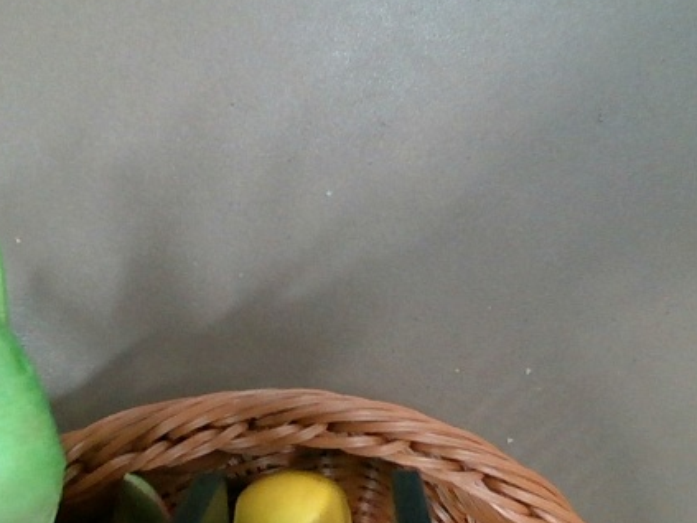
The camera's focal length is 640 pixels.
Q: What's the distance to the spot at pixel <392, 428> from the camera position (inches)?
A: Its depth is about 7.1 in.
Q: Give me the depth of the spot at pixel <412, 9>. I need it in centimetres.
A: It's 23.0 cm away.
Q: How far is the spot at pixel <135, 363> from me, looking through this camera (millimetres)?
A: Around 235 mm.
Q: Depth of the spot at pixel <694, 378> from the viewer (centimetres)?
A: About 25.9 cm from the camera.
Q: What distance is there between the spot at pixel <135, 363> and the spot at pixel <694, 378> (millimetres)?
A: Around 222 mm.
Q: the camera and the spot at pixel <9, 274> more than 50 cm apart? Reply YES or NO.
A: NO
